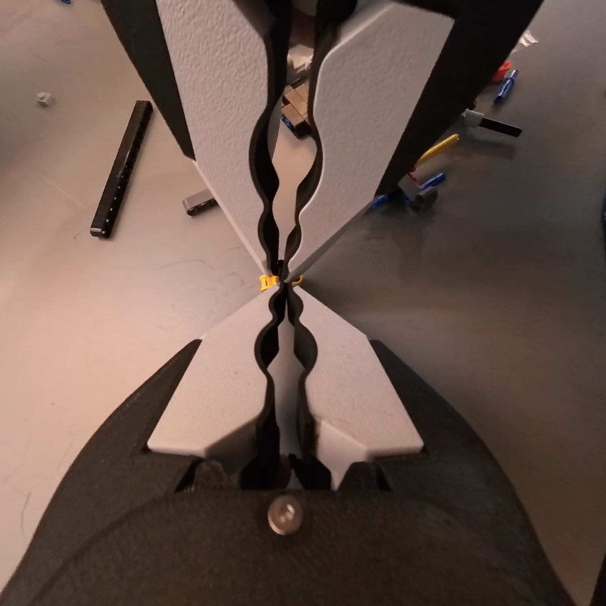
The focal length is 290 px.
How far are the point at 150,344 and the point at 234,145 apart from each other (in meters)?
0.115

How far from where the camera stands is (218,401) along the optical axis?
7.2 centimetres

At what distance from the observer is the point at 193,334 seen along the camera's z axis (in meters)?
0.153

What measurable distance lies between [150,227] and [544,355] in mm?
225

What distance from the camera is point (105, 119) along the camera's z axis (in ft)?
0.654

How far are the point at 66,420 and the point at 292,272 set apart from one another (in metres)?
0.142

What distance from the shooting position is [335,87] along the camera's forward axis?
0.071 meters

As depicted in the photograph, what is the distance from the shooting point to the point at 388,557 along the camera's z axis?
43mm

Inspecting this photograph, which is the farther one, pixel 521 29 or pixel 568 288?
pixel 568 288

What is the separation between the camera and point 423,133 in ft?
0.253

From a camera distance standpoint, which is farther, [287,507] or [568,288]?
[568,288]

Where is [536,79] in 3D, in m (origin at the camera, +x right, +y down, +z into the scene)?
(0.145, -0.140, 0.197)

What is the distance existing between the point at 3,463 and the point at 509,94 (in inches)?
14.08

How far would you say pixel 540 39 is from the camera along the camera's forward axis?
20.6 centimetres

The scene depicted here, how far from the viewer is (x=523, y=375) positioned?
5.65 inches

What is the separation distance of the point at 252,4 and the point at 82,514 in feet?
0.360

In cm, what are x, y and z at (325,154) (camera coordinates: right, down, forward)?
(0.6, -4.2, 8.3)

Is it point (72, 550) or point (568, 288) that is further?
point (568, 288)

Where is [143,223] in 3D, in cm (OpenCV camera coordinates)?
(-10.0, -4.9, 17.4)

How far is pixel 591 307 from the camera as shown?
15.3 centimetres

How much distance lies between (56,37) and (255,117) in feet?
0.937
